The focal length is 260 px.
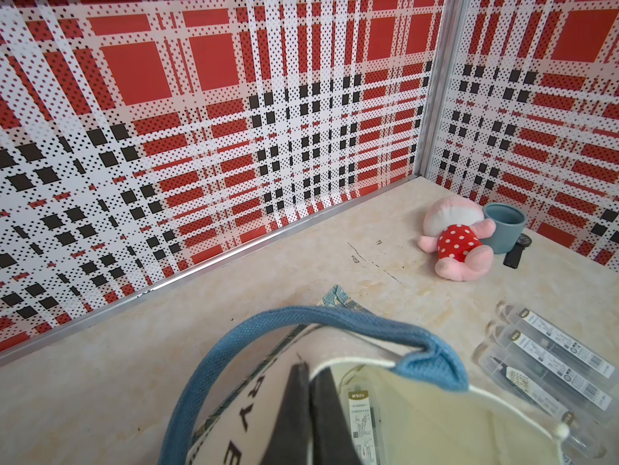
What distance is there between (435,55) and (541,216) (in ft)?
1.473

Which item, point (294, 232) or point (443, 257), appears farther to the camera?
point (294, 232)

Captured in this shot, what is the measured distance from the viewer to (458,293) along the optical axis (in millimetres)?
476

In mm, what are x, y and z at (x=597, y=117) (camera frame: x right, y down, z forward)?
(535, -199, 486)

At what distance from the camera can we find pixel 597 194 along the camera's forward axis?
20.65 inches

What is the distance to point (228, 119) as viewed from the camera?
1.582 feet

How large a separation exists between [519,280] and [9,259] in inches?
34.54

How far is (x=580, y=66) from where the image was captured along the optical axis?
47.9 centimetres

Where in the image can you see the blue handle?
[294, 321]

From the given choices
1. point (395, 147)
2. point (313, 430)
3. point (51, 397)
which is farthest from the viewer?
point (395, 147)

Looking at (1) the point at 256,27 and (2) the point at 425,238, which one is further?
(2) the point at 425,238

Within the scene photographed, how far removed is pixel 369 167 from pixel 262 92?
37.2 centimetres

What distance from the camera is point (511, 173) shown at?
64.2 centimetres

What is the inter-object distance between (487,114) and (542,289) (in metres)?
0.401

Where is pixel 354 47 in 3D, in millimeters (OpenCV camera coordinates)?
(93, -360, 538)

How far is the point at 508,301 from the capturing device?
1.512ft

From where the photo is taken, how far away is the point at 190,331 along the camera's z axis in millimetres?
454

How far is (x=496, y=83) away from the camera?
0.598 m
